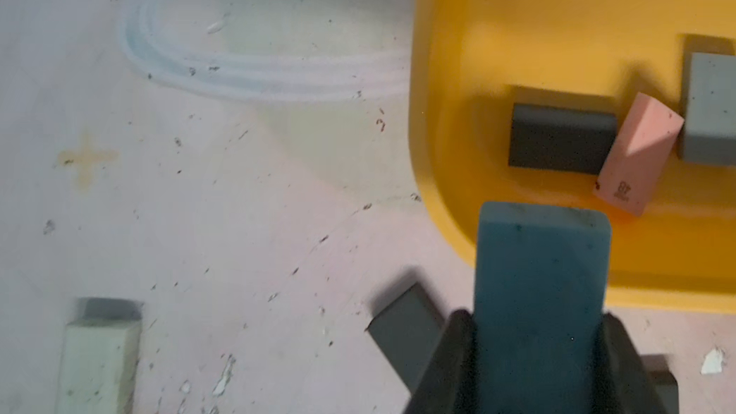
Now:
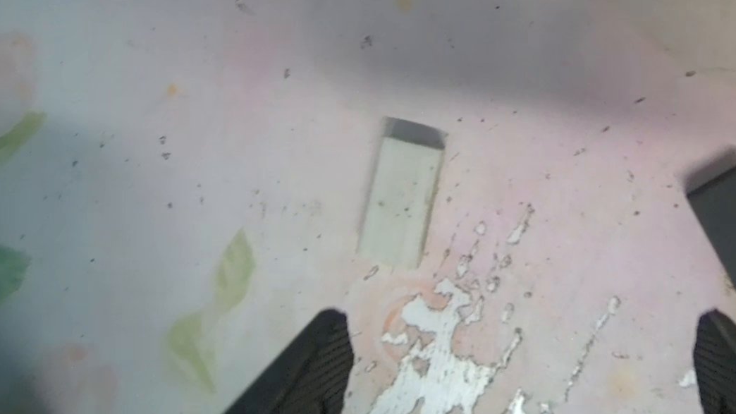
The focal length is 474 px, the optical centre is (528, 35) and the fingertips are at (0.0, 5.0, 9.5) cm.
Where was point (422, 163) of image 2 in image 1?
[109, 344]
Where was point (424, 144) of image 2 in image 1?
[113, 322]
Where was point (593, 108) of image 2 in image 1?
[282, 254]
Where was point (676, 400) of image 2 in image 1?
out of view
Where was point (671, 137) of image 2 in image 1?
[356, 268]
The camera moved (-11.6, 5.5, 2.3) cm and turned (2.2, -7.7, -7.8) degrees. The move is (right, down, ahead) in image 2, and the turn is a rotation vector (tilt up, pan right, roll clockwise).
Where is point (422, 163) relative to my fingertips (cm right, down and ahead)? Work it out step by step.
In image 1: (109, 344)
Lens distortion: small
Corrected for the turn = (109, 344) rotated by (-2.2, 7.7, 7.8) degrees = (169, 285)
Parallax in x = 169 − 422 = -253 px
Pixels from centre = 169 − 528 = -359 px
Depth = (focal length × move right − pixels from centre × move ahead) / parallax = (474 × (-11.6) − (-359) × 2.3) / (-253) = (-5498.4 − (-825.7)) / (-253) = -4672.7 / (-253) = 18.5 cm
Right of the camera ≈ -4.1 cm
Down from the camera ≈ 4.6 cm
From the fingertips = (right, down, depth) − fingertips = (-4.1, 4.6, 18.5) − (0.0, 5.0, 9.5) = (-4.1, -0.4, 9.0) cm
Between the fingers? no
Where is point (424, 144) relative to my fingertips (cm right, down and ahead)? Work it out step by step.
In image 1: (113, 322)
Lens distortion: small
Corrected for the turn = (113, 322) rotated by (-2.2, 7.7, 7.8) degrees = (175, 265)
Parallax in x = 175 − 424 = -249 px
Pixels from centre = 175 − 528 = -353 px
Depth = (focal length × move right − pixels from centre × move ahead) / parallax = (474 × (-11.6) − (-353) × 2.3) / (-249) = (-5498.4 − (-811.9)) / (-249) = -4686.5 / (-249) = 18.8 cm
Right of the camera ≈ -4.1 cm
Down from the camera ≈ 4.0 cm
From the fingertips = (right, down, depth) − fingertips = (-4.1, 4.0, 18.8) − (0.0, 5.0, 9.5) = (-4.1, -1.0, 9.3) cm
Between the fingers? no
